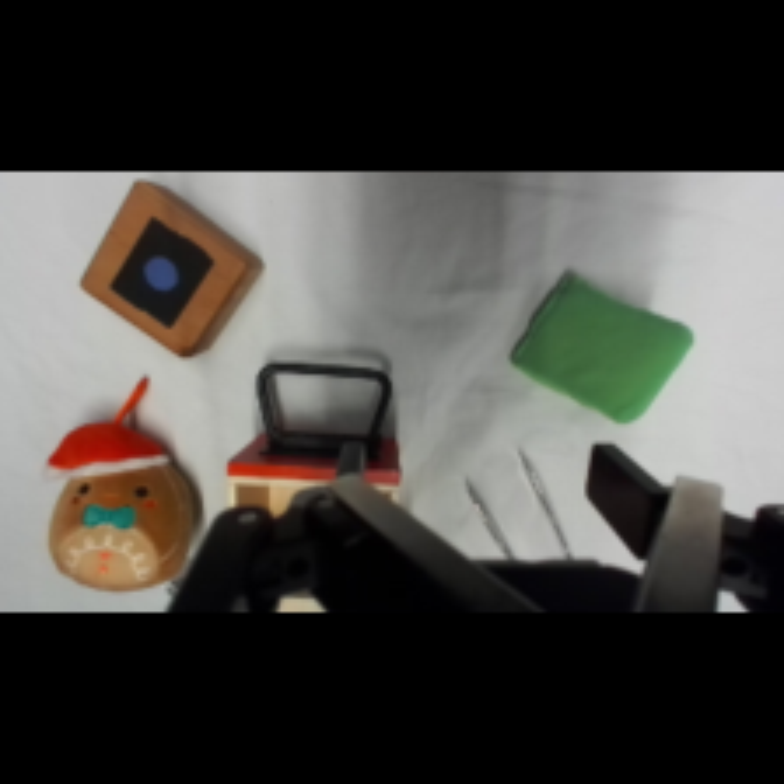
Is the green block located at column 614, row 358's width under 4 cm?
No.
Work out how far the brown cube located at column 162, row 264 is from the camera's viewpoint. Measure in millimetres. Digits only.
304
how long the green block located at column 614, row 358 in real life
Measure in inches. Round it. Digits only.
4
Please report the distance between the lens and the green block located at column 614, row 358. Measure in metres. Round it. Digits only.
0.31
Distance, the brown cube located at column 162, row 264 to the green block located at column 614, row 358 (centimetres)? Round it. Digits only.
34
